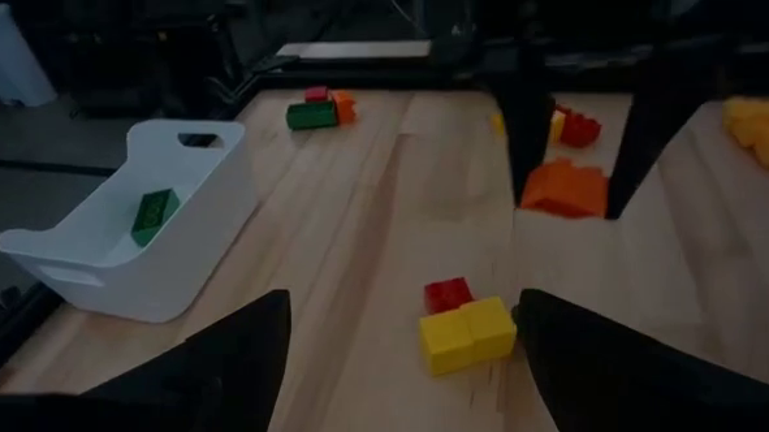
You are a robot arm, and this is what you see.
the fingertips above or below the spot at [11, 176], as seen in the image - Below.
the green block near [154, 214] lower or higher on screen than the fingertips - Higher.
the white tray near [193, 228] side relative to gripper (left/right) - Left.
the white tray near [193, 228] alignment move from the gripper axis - Left 0.16 m, then down 0.06 m.
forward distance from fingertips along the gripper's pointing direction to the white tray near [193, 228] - 0.23 m.
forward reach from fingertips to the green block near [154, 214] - 0.30 m.
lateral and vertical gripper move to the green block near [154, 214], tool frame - Left 0.23 m, then down 0.06 m.
